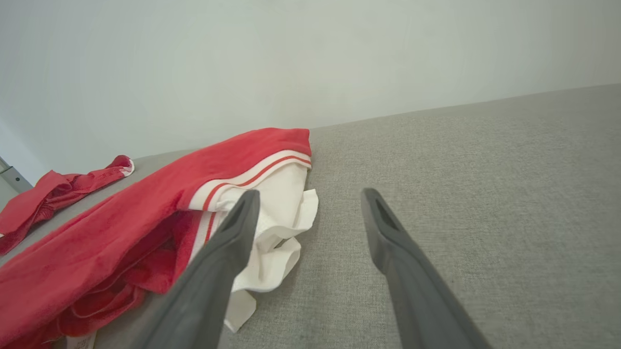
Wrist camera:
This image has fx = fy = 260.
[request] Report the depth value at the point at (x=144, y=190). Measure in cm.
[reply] 22.1 cm from the camera.
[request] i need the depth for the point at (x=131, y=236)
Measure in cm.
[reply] I'd say 18.0 cm.
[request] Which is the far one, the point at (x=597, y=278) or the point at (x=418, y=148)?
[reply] It would be the point at (x=418, y=148).
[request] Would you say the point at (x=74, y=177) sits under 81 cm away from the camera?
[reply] yes
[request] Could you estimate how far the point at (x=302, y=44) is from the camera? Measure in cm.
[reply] Close to 51.8 cm.
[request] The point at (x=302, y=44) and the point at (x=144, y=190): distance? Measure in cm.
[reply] Straight line: 42.4 cm.
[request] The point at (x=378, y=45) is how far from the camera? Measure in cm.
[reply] 48.8 cm from the camera.
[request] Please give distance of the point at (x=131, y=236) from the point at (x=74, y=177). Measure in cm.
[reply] Estimated: 38.9 cm.
